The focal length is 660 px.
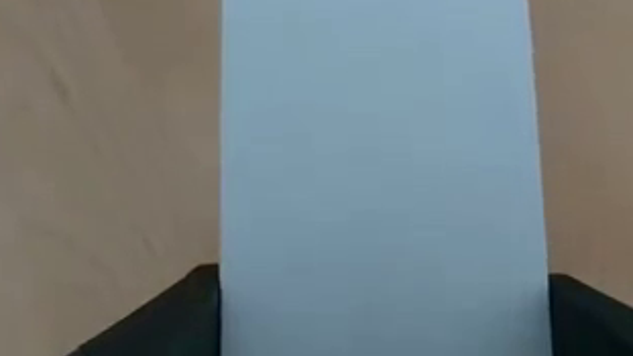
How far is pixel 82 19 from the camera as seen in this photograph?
0.191m

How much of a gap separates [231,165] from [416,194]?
0.095 ft

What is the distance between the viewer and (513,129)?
105 mm

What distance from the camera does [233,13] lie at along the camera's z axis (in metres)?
0.108

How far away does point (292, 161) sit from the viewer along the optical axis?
103 millimetres

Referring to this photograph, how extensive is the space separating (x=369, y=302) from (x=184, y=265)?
9.7cm

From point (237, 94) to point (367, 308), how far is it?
39mm

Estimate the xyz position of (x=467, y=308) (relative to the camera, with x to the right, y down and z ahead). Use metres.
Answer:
(0.023, 0.020, 0.099)

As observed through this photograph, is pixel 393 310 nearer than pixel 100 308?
Yes

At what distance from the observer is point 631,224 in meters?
0.178

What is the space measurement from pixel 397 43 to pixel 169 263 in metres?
0.105

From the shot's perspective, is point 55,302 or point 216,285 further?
point 55,302

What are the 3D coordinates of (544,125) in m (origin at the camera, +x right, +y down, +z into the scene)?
(0.063, -0.015, 0.184)

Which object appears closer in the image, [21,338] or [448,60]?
[448,60]

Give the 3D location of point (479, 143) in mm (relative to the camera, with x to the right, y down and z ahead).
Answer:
(26, -5, 104)

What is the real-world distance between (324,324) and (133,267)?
4.01 inches

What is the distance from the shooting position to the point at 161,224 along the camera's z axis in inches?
7.33

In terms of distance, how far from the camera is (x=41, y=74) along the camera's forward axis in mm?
191

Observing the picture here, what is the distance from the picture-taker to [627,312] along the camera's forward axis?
88mm

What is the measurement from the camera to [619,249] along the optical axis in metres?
0.178
